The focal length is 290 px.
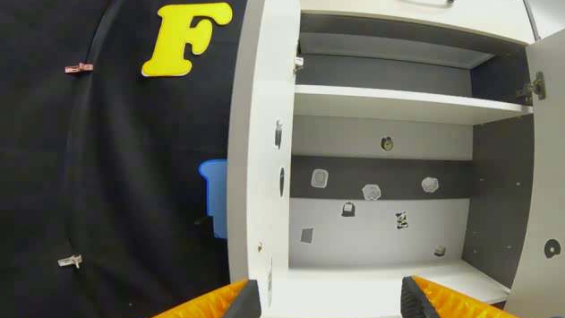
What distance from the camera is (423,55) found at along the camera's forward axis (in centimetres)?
61.5

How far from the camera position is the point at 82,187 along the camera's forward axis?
80.7 cm

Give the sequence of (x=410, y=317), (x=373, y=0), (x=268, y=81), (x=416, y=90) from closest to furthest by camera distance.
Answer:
(x=410, y=317) → (x=268, y=81) → (x=373, y=0) → (x=416, y=90)

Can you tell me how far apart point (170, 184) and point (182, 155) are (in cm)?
11.1

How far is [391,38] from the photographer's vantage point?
0.512 m

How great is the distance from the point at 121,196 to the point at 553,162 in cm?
112.8

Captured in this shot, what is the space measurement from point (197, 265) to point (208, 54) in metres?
0.763

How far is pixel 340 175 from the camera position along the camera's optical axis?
73.8 centimetres

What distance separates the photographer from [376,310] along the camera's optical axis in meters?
0.442

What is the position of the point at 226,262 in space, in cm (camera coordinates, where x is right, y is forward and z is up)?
(-18.5, 84.5, -36.7)

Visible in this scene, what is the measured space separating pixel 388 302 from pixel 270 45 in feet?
1.800

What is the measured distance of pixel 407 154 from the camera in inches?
28.22

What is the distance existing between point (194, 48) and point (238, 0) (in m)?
0.253

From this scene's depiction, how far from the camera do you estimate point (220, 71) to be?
0.841 meters

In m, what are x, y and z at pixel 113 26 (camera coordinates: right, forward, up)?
(-0.650, 0.816, 0.532)

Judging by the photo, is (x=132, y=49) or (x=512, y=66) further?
(x=132, y=49)

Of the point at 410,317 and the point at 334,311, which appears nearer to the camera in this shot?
the point at 410,317

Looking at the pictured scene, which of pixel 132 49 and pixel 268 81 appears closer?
pixel 268 81

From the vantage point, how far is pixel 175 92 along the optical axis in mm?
839

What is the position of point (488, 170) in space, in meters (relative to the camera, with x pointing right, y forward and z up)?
(0.524, 0.598, -0.039)

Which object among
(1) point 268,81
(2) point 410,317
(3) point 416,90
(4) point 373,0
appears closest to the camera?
(2) point 410,317

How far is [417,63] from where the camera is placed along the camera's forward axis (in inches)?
27.10

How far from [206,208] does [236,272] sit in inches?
27.20
